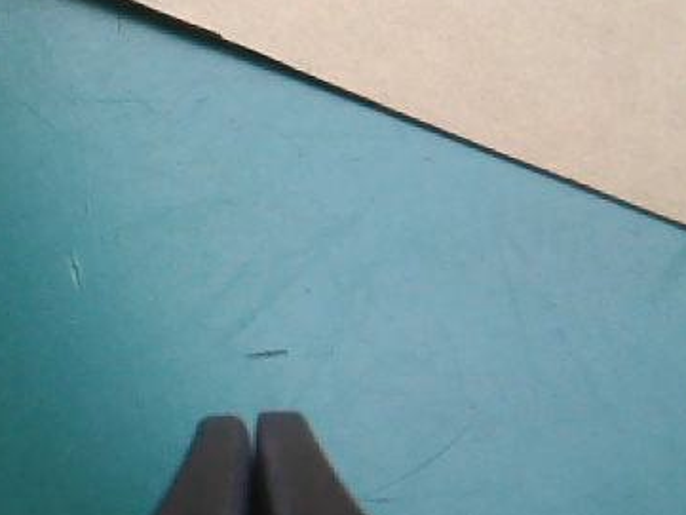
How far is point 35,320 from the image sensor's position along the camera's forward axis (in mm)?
219

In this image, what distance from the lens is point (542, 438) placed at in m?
0.218

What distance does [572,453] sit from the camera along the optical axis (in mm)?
218

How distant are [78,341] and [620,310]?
0.417 feet

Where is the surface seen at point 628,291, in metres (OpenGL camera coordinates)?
(0.066, -0.008, -0.230)

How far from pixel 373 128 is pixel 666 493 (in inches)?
4.22

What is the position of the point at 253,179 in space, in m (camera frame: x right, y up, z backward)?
(-0.022, 0.020, -0.234)

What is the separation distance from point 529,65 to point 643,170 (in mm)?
38

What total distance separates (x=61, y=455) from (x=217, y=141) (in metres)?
0.085

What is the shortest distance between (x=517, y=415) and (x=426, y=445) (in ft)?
0.072

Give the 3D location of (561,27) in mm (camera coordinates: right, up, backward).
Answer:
(56, 59, -249)

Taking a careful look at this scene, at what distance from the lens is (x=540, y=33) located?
0.249 metres

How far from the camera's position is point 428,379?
221 mm

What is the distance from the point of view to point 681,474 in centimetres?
21.8

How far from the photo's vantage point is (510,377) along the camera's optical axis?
0.222 metres

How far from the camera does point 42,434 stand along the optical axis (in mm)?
211

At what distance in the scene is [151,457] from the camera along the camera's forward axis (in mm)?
211
